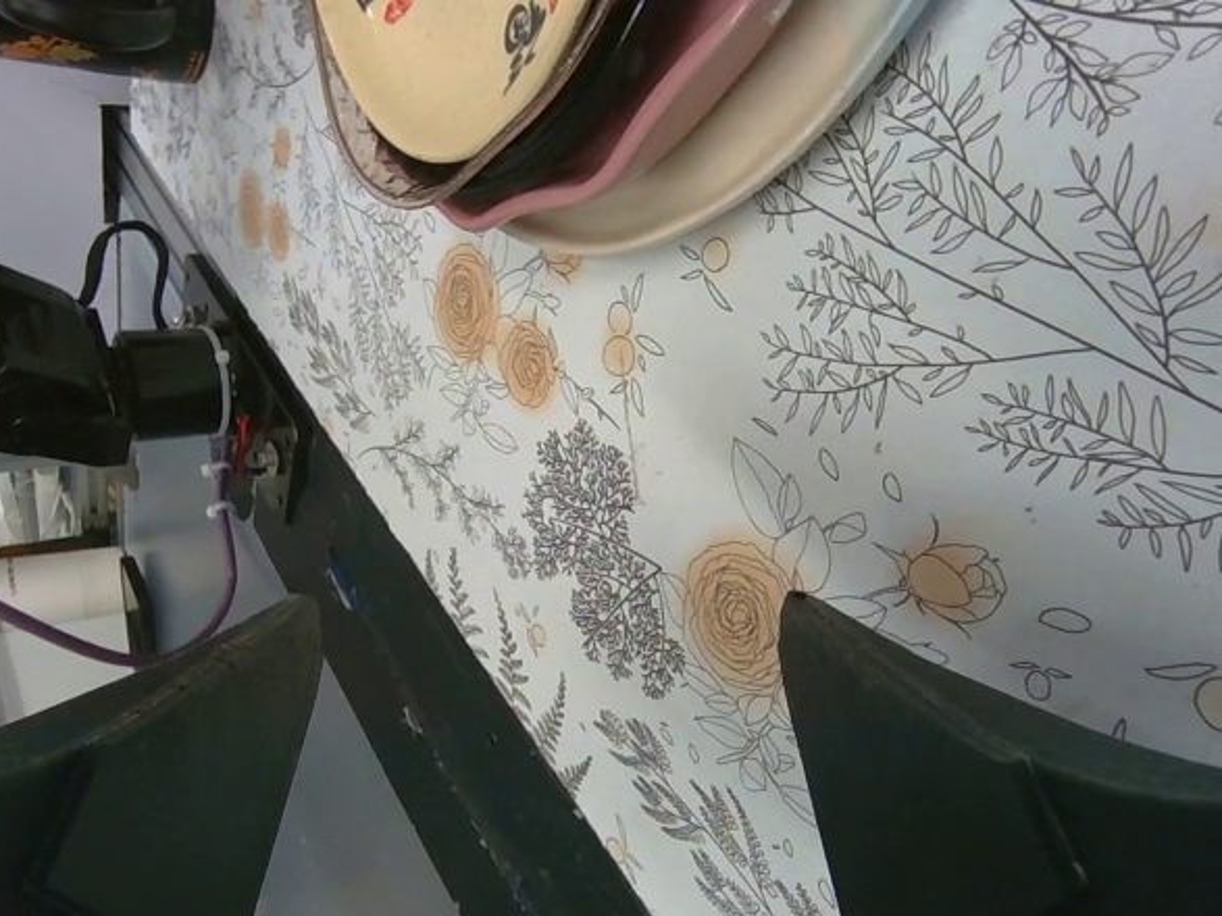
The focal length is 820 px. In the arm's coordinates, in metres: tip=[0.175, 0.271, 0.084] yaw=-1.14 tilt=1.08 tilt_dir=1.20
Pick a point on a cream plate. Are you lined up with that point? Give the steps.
Cream plate: at (831, 46)
Spot straight below the gripper: (788, 557)
Gap right in the picture ≈ 0.015 m
Gap up in the picture ≈ 0.103 m
Picture right, in the arm's axes = (cos(yaw), sin(yaw)) = (cos(-1.14), sin(-1.14)) = (0.418, -0.909)
Picture up, in the arm's axes = (-sin(yaw), cos(yaw)) = (0.909, 0.418)
Move = gap right × picture right + gap up × picture up = 0.015 × (0.418, -0.909) + 0.103 × (0.909, 0.418) = (0.100, 0.029) m
New position = tip + move = (0.175, 0.271) + (0.100, 0.029) = (0.275, 0.300) m
Distance to move = √(0.100² + 0.029²) = 0.104 m
Lined up (within 0.02 m)? 0.104 ≥ 0.02, so no
